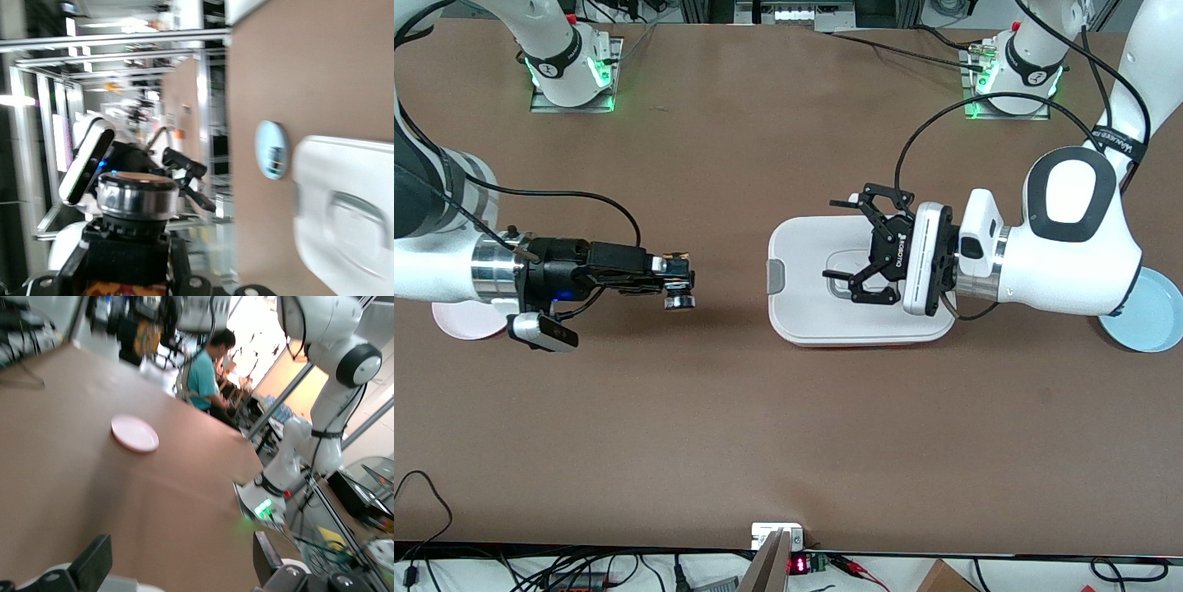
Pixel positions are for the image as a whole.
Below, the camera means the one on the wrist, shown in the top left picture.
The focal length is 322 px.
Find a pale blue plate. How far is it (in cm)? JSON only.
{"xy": [270, 149], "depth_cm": 102.9}
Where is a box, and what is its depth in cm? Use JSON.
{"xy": [364, 231], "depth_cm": 41.7}
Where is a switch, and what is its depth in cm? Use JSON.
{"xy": [134, 249], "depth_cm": 13.4}
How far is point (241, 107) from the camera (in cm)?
132.0
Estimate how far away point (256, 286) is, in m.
0.110
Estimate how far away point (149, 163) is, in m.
0.379
